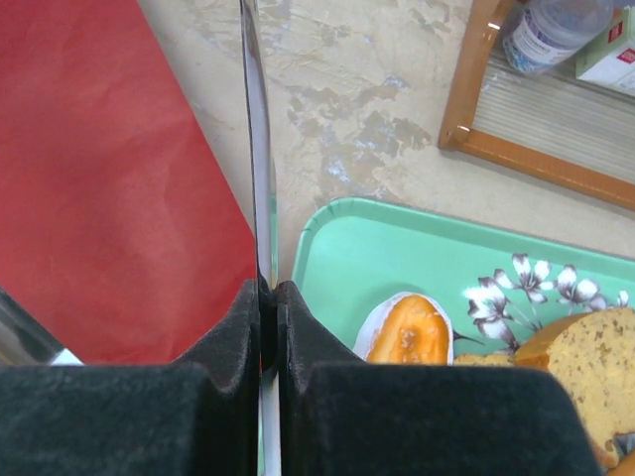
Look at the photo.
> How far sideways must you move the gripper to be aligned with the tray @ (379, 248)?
85 millimeters right
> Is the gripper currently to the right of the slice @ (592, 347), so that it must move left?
nope
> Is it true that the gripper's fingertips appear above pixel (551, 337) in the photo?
yep
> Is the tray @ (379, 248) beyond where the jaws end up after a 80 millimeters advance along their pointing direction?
yep
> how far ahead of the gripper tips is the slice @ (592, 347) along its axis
~49 millimeters
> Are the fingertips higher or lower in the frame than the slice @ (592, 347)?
higher
